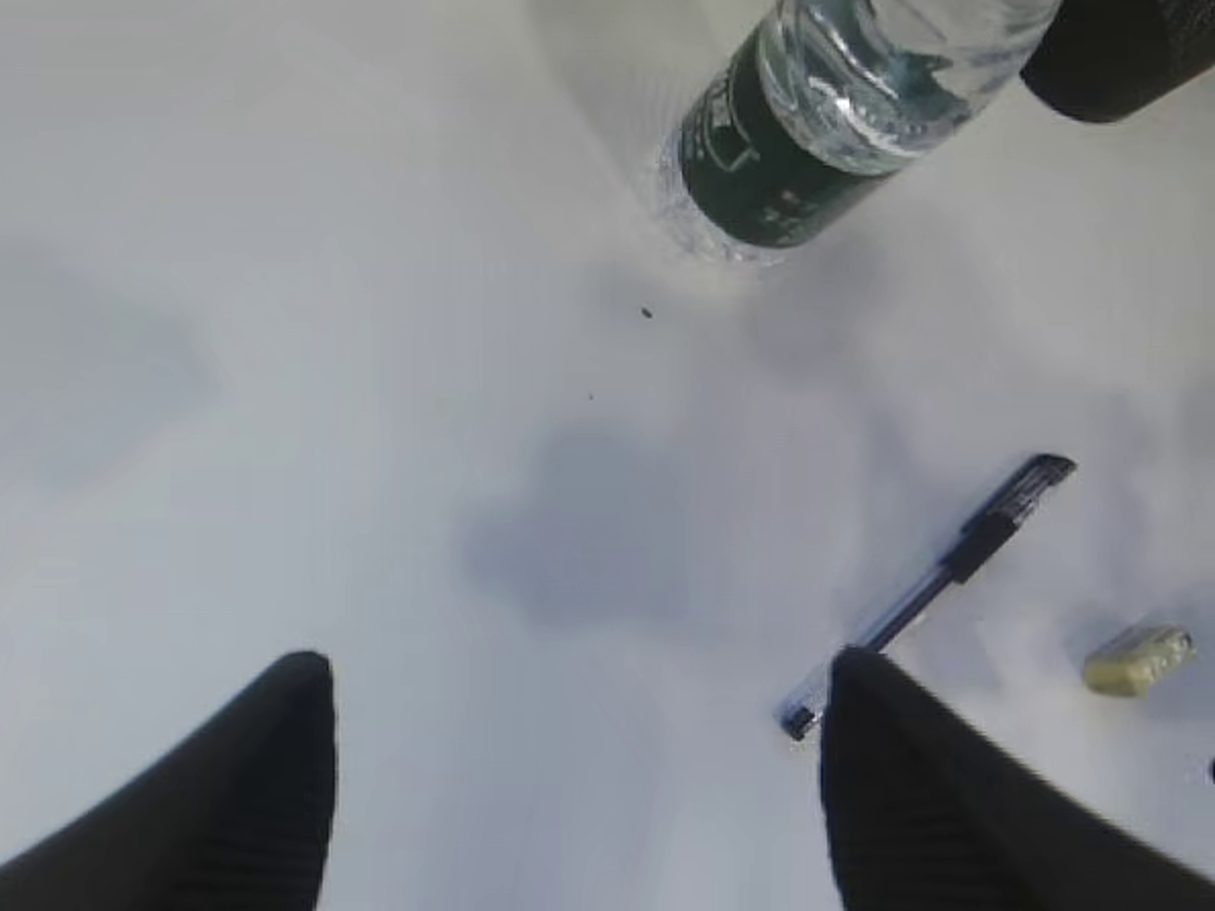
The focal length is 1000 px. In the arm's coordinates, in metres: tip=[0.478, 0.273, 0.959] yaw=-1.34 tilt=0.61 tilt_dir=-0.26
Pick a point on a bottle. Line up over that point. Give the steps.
Bottle: pixel (840, 90)
Spot straight below the gripper: (372, 657)
Gap right in the image ≈ 0.097 m
Gap up in the image ≈ 0.143 m
Image right, in the arm's axes = (cos(yaw), sin(yaw)) = (cos(-1.34), sin(-1.34)) = (0.229, -0.973)
Image up, in the arm's axes = (-sin(yaw), cos(yaw)) = (0.973, 0.229)
Move = gap right × image right + gap up × image up = 0.097 × (0.229, -0.973) + 0.143 × (0.973, 0.229) = (0.161, -0.062) m
Target = tip + move = (0.478, 0.273) + (0.161, -0.062) = (0.639, 0.211) m
Length of the move = √(0.161² + (-0.062)²) = 0.173 m
Lined up before moving (within 0.02 m)? 0.173 ≥ 0.02, so no
